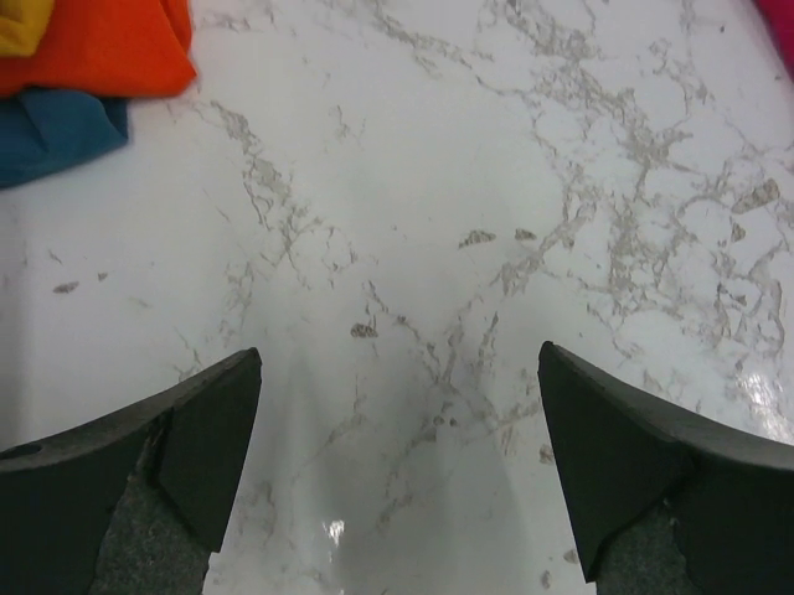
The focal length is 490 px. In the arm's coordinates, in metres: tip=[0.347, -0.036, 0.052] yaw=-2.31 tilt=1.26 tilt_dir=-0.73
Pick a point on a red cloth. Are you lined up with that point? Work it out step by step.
Red cloth: at (117, 48)
Where the gripper would land if lowered straight down: (403, 386)
Offset right in the image ≈ -0.126 m
Offset up in the image ≈ 0.144 m
Image right, in the arm's axes = (cos(yaw), sin(yaw)) = (cos(-2.31), sin(-2.31)) = (-0.674, -0.739)
Image up, in the arm's axes = (-sin(yaw), cos(yaw)) = (0.739, -0.674)
Move = offset right × image right + offset up × image up = -0.126 × (-0.674, -0.739) + 0.144 × (0.739, -0.674) = (0.191, -0.004) m
Goal = tip + move = (0.347, -0.036) + (0.191, -0.004) = (0.538, -0.040) m
Length of the move = √(0.191² + (-0.004)²) = 0.191 m
Lined up (within 0.02 m)? 0.191 ≥ 0.02, so no
